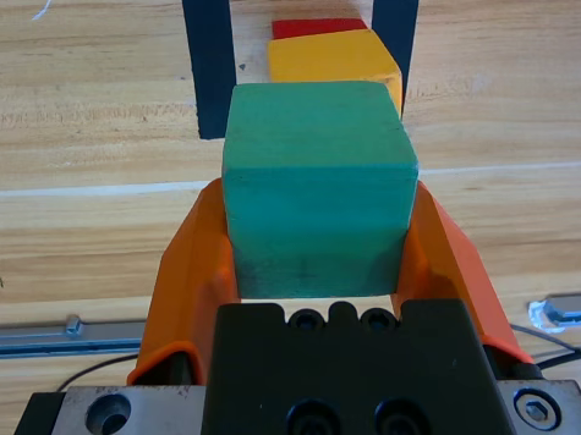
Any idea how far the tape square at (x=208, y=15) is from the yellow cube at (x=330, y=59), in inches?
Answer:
Best guess: 3.0 inches.
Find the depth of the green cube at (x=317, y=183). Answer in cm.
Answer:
About 10.0 centimeters from the camera.
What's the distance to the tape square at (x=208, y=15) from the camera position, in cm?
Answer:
Close to 20.7 centimeters.
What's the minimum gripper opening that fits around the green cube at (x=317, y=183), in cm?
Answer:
Probably around 4.0 centimeters.
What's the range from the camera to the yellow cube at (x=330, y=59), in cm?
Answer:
Its depth is about 15.5 centimeters.
